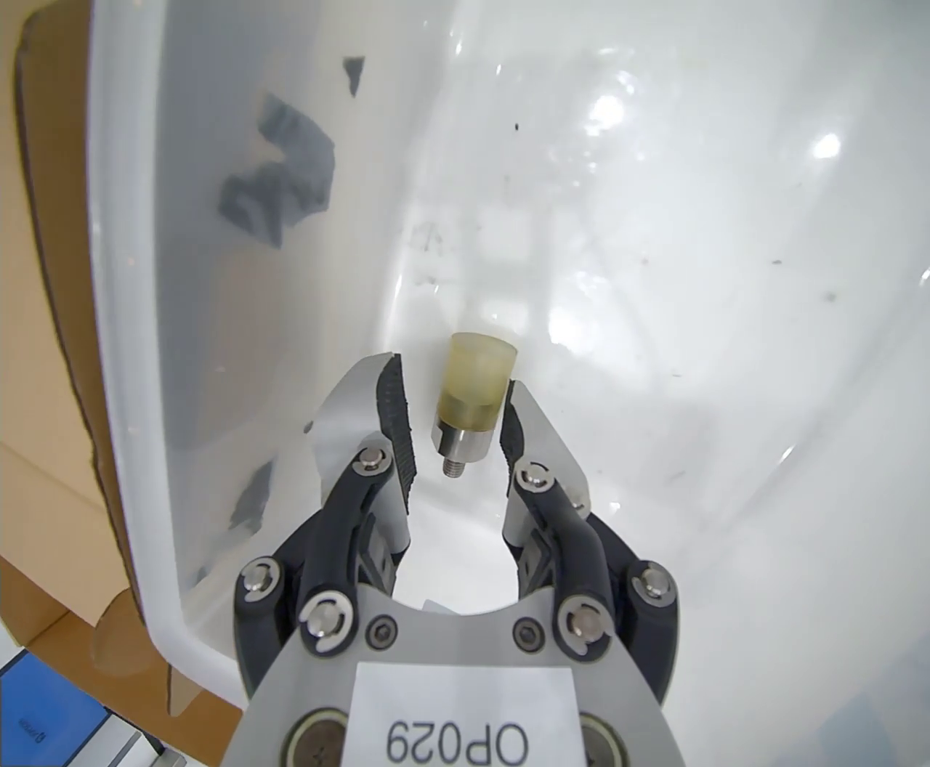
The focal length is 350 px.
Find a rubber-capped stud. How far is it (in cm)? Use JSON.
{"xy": [472, 406], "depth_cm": 12.6}
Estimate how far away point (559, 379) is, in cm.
13.7
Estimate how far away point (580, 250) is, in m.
0.120
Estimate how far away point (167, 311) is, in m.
0.066
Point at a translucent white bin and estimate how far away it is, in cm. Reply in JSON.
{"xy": [131, 362], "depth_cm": 6.4}
